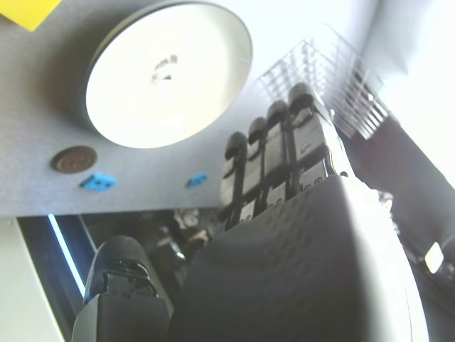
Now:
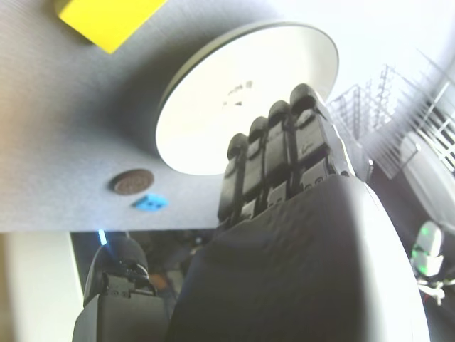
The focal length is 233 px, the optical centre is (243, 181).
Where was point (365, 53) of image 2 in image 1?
[281, 29]
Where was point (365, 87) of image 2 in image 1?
[290, 62]
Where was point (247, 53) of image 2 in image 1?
[165, 29]
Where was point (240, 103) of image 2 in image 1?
[169, 77]
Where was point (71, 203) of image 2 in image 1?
[14, 184]
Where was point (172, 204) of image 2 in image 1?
[122, 183]
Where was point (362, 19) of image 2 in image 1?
out of view
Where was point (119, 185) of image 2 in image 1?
[62, 163]
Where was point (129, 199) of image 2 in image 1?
[75, 178]
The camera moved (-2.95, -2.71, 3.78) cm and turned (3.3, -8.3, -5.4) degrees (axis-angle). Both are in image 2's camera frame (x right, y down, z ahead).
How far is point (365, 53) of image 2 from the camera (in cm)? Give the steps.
Match in image 1: (281, 29)
Lens distortion: small
Corrected for the turn = (281, 29) rotated by (-3.3, 8.3, 5.4) degrees = (329, 48)
Shift in x = 329 - 365 = -36 px
Pixels from centre = 329 - 243 = 86 px
Depth = (focal length · move right - pixels from centre · move ahead) / shift = (233 · (-2.95) - 86 · 3.78) / (-36) = (-687.35 - 325.08) / (-36) = -1012.43 / (-36) = 28.1 cm
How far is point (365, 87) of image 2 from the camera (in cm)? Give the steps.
Match in image 1: (290, 62)
Lens distortion: small
Corrected for the turn = (290, 62) rotated by (-3.3, 8.3, 5.4) degrees = (335, 80)
Shift in x = 335 - 365 = -30 px
Pixels from centre = 335 - 243 = 92 px
Depth = (focal length · move right - pixels from centre · move ahead) / shift = (233 · (-2.95) - 92 · 3.78) / (-30) = (-687.35 - 347.76) / (-30) = -1035.11 / (-30) = 34.5 cm
